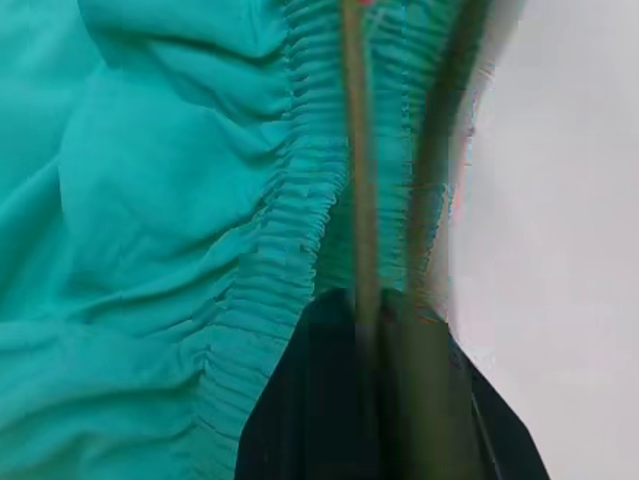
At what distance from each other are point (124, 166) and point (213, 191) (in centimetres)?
1.9

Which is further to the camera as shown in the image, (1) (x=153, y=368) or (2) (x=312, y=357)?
(1) (x=153, y=368)

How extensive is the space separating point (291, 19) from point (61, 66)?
5.9 cm

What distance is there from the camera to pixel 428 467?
6.3cm

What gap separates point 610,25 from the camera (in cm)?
20.2

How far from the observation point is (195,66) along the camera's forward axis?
123mm

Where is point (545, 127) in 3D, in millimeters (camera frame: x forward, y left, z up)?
(188, -73, 36)

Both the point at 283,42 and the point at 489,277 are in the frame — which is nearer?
the point at 283,42

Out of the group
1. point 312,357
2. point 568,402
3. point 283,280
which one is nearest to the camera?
point 312,357

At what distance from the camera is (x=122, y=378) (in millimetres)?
113

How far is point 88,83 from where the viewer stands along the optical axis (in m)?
0.13

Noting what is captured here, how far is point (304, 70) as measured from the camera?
0.11 metres

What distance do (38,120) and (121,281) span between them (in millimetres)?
46

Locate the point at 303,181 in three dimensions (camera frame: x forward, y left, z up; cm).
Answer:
(11.2, 0.3, 1.1)

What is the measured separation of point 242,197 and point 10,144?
5.9 cm

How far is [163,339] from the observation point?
0.12m

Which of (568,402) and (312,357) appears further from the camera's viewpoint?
(568,402)

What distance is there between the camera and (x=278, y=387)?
7.0 cm

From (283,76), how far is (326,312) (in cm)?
5.8

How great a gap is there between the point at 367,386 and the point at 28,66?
0.12 meters

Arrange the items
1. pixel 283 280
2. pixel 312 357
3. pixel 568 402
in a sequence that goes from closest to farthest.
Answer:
pixel 312 357, pixel 283 280, pixel 568 402

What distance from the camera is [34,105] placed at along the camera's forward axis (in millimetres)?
133

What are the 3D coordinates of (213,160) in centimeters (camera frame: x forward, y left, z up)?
(12.2, 2.2, 1.7)
